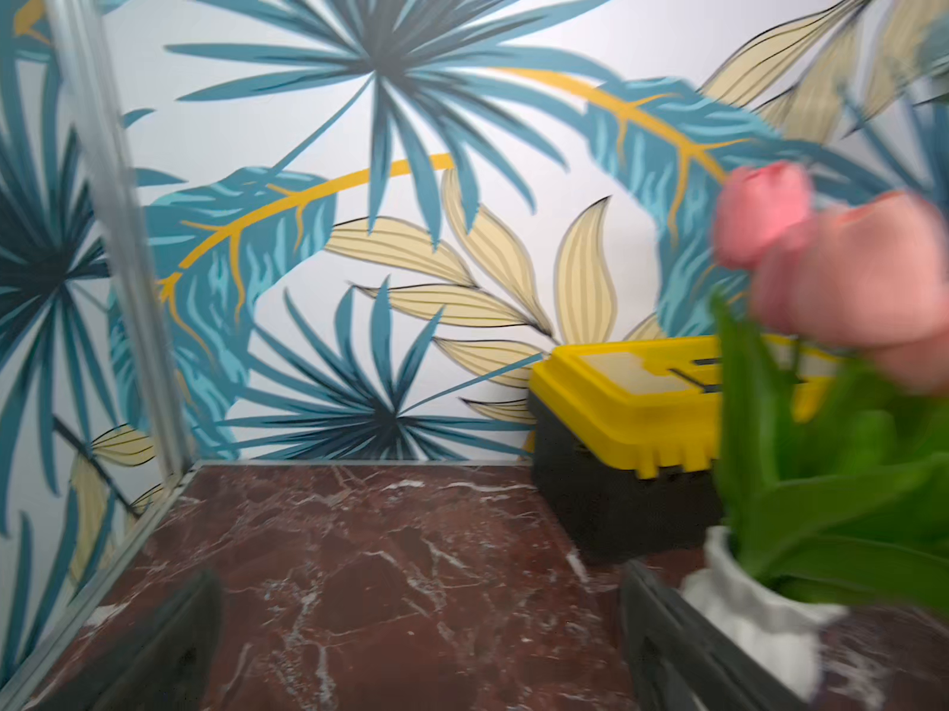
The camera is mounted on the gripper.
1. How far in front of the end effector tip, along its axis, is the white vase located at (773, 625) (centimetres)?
About 5.0cm.
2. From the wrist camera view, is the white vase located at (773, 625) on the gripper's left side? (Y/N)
N
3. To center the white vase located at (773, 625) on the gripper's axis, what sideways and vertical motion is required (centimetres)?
16.7cm to the right, 10.3cm down.
